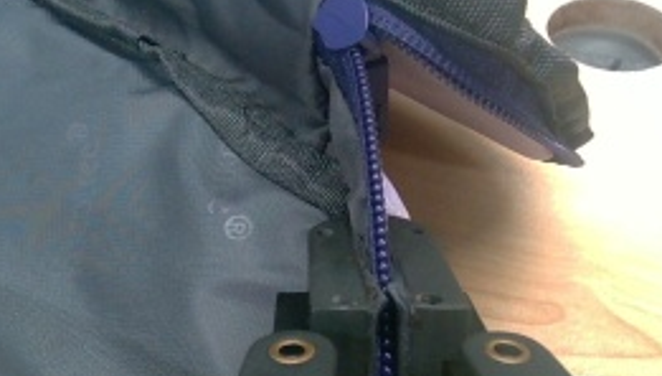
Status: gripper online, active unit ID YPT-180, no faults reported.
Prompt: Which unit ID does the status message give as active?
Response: YPT-180

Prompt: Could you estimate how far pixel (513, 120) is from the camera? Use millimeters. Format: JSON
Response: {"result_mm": 109}

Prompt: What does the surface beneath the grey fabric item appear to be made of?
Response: It appears to be made of light-coloured wood.

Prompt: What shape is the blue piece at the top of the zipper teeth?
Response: Round, like a disc

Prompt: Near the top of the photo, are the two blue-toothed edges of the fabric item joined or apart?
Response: Apart

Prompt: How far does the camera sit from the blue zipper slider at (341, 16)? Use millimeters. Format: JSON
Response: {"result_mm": 96}

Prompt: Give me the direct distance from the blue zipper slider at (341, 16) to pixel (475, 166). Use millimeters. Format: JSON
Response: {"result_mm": 108}

